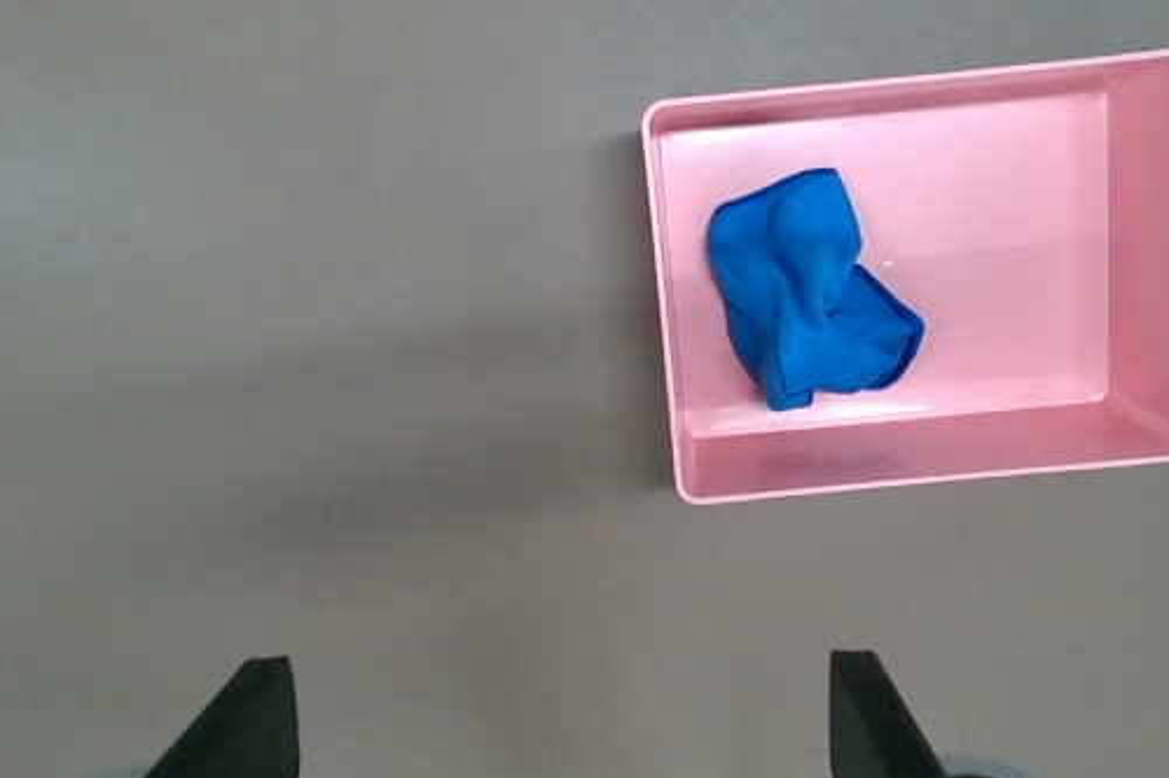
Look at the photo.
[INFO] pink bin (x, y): x=1160, y=267
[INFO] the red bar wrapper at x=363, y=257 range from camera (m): No red bar wrapper visible.
